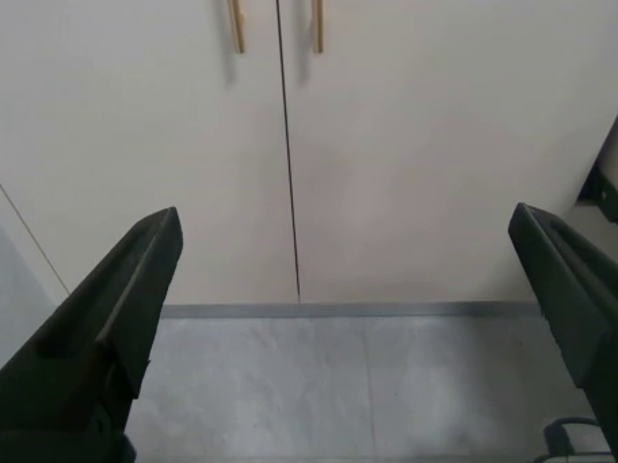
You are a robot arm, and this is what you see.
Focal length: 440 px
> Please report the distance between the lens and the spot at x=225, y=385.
around 84.6 centimetres
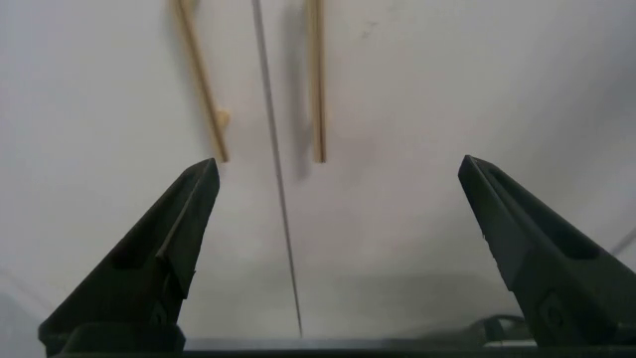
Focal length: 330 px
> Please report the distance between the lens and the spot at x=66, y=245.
around 37.5 centimetres
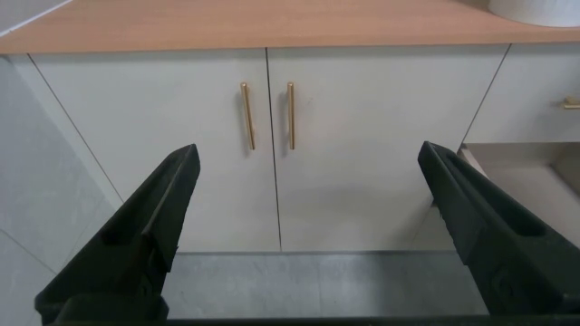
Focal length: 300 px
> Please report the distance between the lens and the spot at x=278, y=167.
around 70.5 centimetres
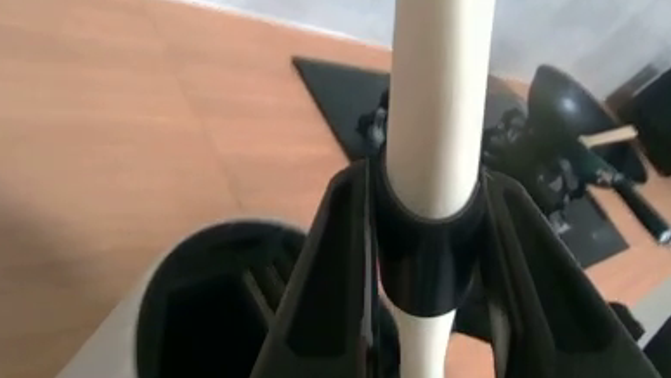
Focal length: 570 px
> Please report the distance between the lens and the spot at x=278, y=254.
around 25.8 centimetres
